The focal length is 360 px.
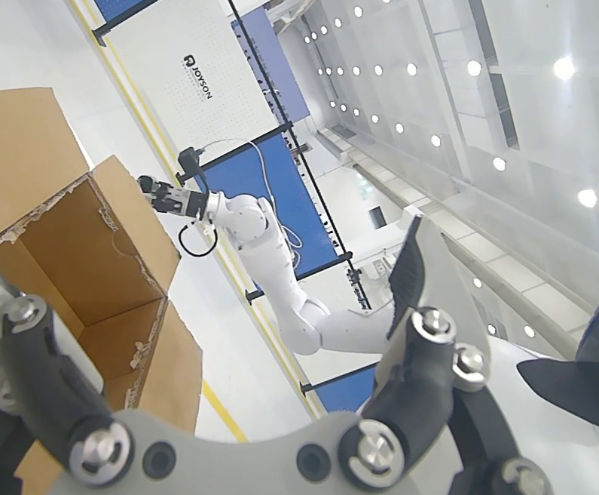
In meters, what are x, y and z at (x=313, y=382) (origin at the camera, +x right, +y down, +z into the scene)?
(0.143, 1.537, 4.393)

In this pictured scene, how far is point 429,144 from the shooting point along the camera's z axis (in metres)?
7.735

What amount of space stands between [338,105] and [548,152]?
14.305 ft

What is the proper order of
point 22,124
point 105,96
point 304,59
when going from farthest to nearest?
point 304,59, point 105,96, point 22,124

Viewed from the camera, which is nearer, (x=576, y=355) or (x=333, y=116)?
(x=576, y=355)

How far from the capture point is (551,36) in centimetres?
457.8

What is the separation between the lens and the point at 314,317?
32.09 inches

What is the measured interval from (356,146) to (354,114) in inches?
33.90

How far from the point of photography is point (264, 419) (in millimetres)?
3135

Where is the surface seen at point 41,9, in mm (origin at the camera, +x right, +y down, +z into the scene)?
(-1612, -1498, 1863)

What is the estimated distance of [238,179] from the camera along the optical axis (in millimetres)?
3232

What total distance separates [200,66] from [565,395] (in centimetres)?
298.9

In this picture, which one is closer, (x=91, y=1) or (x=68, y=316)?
(x=68, y=316)

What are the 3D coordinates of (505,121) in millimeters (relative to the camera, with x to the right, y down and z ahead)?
(3252, -1981, 5971)

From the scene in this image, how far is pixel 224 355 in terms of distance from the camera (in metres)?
2.869

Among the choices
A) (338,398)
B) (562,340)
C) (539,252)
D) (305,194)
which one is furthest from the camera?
(539,252)

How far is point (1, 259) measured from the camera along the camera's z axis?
1.457 ft

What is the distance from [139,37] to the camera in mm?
2563

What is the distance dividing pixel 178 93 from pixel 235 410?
2528 millimetres

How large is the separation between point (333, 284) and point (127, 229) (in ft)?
11.657

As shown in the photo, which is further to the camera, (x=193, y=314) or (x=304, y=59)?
(x=304, y=59)

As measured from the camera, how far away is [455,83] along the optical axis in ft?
20.899

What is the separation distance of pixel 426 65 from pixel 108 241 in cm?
743.4
